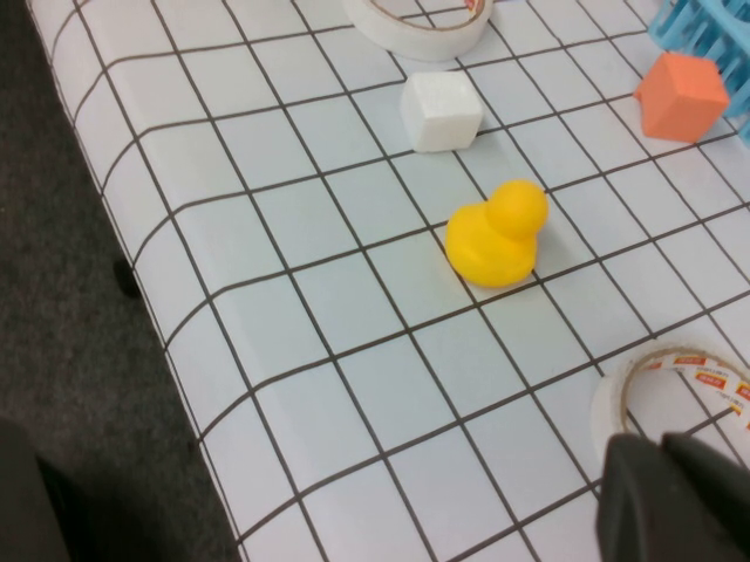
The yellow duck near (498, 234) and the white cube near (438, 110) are nine centimetres apart.
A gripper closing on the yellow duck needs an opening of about five centimetres.
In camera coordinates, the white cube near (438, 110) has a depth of thirty-nine centimetres.
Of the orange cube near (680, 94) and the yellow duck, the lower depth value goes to the yellow duck.
